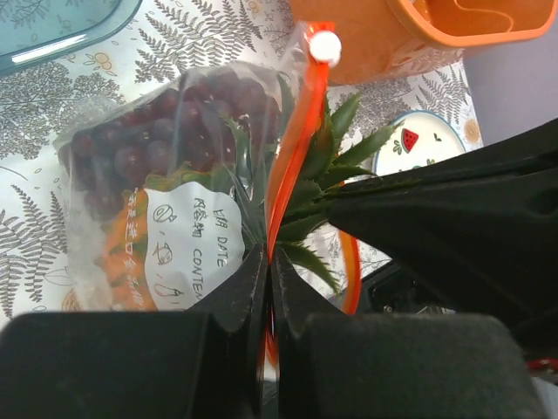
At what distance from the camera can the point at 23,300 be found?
283 mm

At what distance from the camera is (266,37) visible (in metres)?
0.398

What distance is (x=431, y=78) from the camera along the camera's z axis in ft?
1.741

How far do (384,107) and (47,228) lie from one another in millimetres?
431

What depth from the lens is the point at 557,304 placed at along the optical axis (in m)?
0.102

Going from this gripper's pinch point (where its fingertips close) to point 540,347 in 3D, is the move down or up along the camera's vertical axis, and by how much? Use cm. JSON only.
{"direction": "down", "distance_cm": 2.6}

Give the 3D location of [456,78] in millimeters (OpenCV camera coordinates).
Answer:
(305, -222, 560)

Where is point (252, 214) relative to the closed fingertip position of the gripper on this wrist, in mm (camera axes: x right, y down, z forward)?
(-8, -17, 5)

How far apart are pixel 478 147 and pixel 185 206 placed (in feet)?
1.933

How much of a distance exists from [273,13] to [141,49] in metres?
0.166

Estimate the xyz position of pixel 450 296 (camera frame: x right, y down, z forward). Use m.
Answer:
(0.068, 0.032, 0.129)

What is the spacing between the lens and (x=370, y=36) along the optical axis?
312 millimetres

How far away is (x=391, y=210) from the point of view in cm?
12.5

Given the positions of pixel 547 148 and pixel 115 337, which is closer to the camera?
pixel 115 337

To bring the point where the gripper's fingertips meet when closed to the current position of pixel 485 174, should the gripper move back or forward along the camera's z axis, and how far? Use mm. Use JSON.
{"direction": "back", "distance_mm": 41}

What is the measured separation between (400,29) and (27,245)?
0.363 m

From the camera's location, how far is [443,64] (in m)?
0.458

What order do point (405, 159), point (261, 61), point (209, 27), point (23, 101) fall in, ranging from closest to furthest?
point (23, 101), point (209, 27), point (261, 61), point (405, 159)

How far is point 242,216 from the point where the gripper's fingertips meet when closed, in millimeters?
21

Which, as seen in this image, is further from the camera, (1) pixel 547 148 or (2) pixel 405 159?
(2) pixel 405 159

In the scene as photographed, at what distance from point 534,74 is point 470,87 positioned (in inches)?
3.70

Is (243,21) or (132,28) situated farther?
(243,21)

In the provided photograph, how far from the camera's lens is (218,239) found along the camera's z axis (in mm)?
151

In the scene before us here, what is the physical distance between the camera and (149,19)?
337 millimetres

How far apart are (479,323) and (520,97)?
2.251ft

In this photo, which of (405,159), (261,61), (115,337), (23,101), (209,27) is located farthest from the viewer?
(405,159)

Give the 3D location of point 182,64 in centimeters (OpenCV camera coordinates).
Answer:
(-9.3, -15.3, 35.2)
